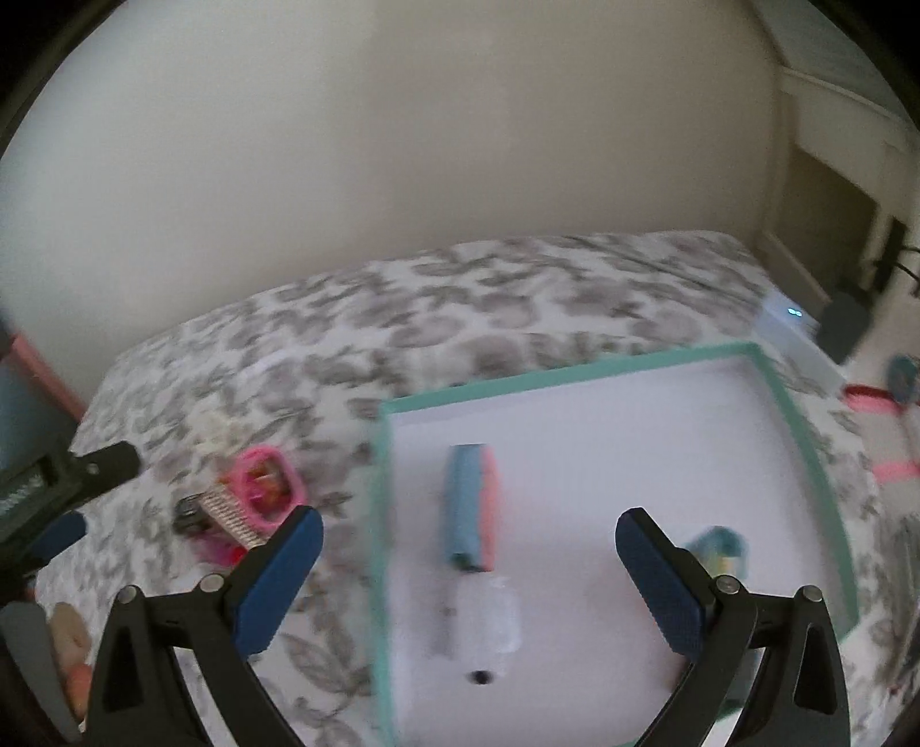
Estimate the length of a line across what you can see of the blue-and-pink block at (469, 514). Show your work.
True size ≈ 7.0 cm
Endpoints: (467, 572), (472, 443)
Size in the image = sqrt((472 - 467)^2 + (572 - 443)^2) = 129 px
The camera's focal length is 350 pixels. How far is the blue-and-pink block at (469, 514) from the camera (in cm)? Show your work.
Distance from the camera = focal length * true size / size in the image = 350 * 7.0 / 129 = 19.0 cm
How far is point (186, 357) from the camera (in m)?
0.419
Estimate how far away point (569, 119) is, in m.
0.297
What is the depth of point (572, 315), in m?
0.297
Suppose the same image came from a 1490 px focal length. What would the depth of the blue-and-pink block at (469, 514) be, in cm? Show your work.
Distance from the camera = focal length * true size / size in the image = 1490 * 7.0 / 129 = 80.9 cm
